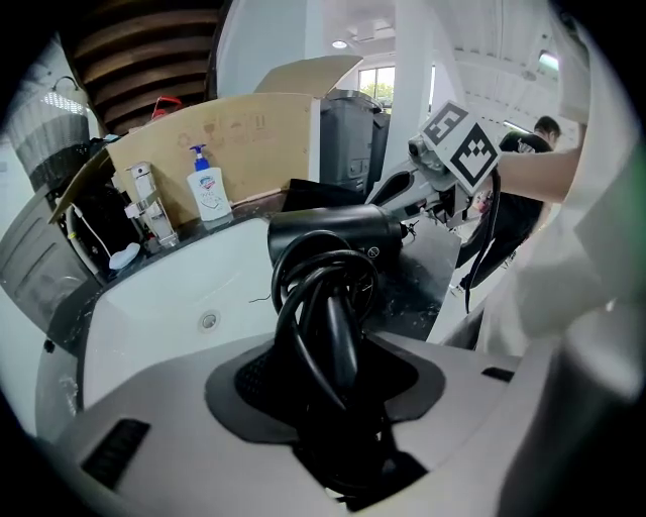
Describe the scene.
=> A gripper holds a black appliance with a coiled cord over a white basin set in a dark countertop. Behind the basin are a pump bottle, a faucet and a large sheet of cardboard. In the background, a person in dark clothes is near another device with black-and-white square markers.
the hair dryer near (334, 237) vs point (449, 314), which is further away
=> point (449, 314)
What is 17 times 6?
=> It is 102.
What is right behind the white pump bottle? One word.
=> Cardboard.
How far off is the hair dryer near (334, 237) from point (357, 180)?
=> 116.3cm
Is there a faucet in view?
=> Yes, a silver faucet stands at the edge of the sink.
